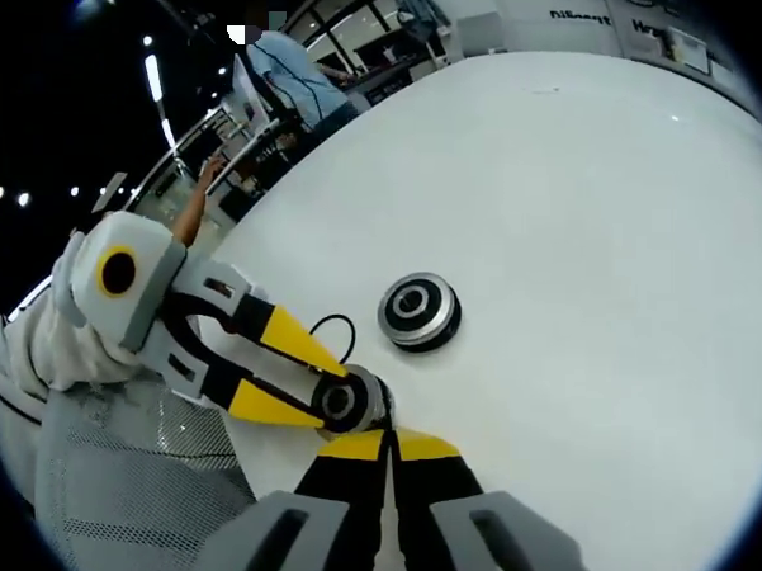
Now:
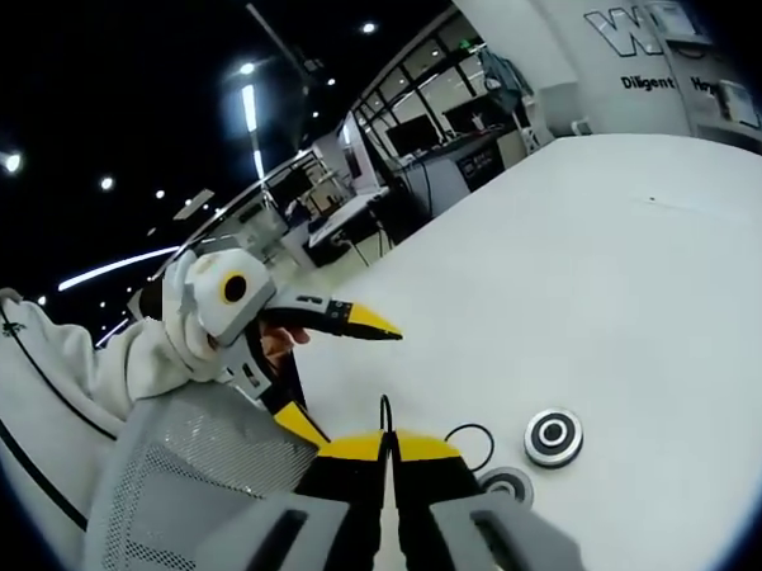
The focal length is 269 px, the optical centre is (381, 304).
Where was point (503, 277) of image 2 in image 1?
[378, 169]
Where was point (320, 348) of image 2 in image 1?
hidden
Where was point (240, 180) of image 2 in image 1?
[151, 154]
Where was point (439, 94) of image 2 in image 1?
[352, 34]
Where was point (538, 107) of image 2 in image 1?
[454, 36]
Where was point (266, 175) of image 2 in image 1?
[177, 142]
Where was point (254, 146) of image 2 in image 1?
[161, 116]
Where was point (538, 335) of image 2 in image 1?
[407, 211]
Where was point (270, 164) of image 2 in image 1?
[180, 130]
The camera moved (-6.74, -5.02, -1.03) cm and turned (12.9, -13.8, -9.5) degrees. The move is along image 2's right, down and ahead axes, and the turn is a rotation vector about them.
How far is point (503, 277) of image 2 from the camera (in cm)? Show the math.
In image 1: (378, 169)
Lens distortion: too large to triangulate
Depth by eye ≈ 32.3 cm
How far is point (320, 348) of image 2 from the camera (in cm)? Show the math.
In image 1: hidden, so can't triangulate
Depth by eye ≈ 43.8 cm
